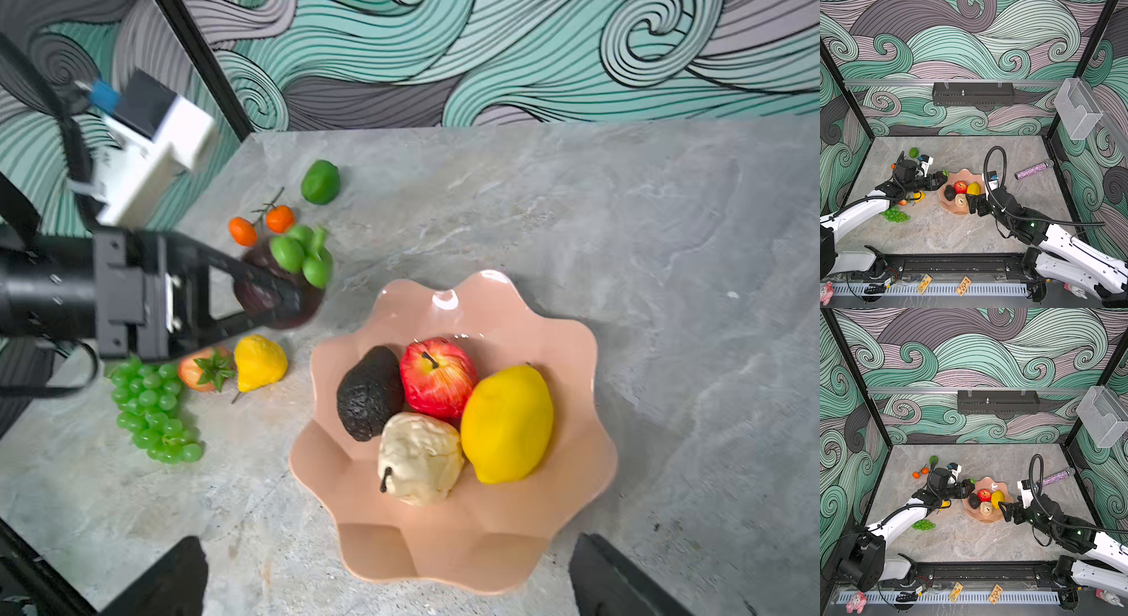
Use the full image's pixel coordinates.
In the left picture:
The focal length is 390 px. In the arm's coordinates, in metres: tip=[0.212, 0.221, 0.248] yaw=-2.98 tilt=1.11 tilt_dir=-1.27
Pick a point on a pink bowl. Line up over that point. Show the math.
Pink bowl: pixel (476, 551)
Where the gripper would land: (476, 604)
Offset right in the picture ≈ 0.008 m
Offset up in the picture ≈ 0.027 m
Picture right, in the arm's axes = (cos(yaw), sin(yaw)) = (cos(-2.98), sin(-2.98)) = (-0.987, -0.161)
Picture up, in the arm's axes = (-sin(yaw), cos(yaw)) = (0.161, -0.987)
Move = offset right × picture right + offset up × picture up = 0.008 × (-0.987, -0.161) + 0.027 × (0.161, -0.987) = (-0.004, -0.028) m
Target = tip + move = (0.212, 0.221) + (-0.004, -0.028) = (0.208, 0.193) m
Distance to move = √((-0.004)² + (-0.028)²) = 0.028 m
Lined up before moving (within 0.02 m)? 0.028 ≥ 0.02, so no
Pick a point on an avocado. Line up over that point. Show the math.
Avocado: pixel (370, 393)
Where the gripper would land: (476, 604)
Offset right in the picture ≈ -0.059 m
Offset up in the picture ≈ 0.133 m
Picture right, in the arm's axes = (cos(yaw), sin(yaw)) = (cos(-2.98), sin(-2.98)) = (-0.987, -0.161)
Picture up, in the arm's axes = (-sin(yaw), cos(yaw)) = (0.161, -0.987)
Move = offset right × picture right + offset up × picture up = -0.059 × (-0.987, -0.161) + 0.133 × (0.161, -0.987) = (0.080, -0.122) m
Target = tip + move = (0.212, 0.221) + (0.080, -0.122) = (0.292, 0.099) m
Distance to move = √(0.080² + (-0.122)²) = 0.146 m
Lined up before moving (within 0.02 m)? 0.146 ≥ 0.02, so no
